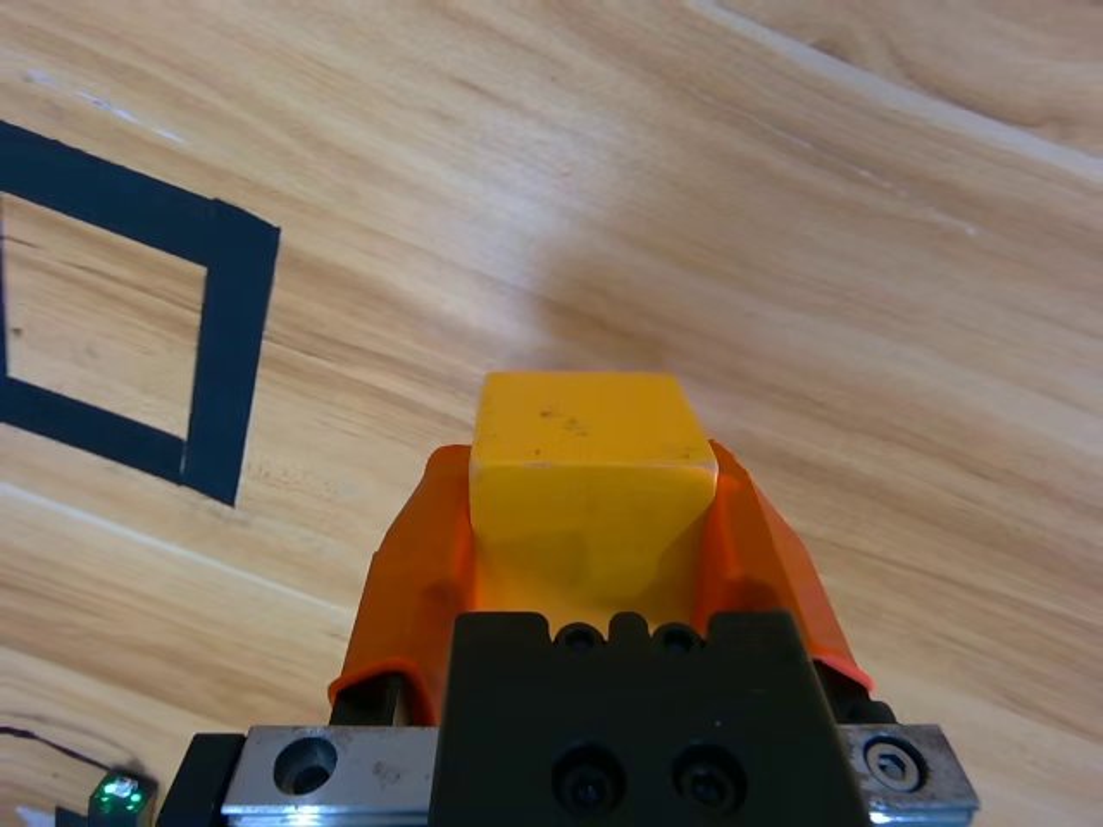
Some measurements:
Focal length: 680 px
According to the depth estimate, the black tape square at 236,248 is nineteen centimetres from the camera.
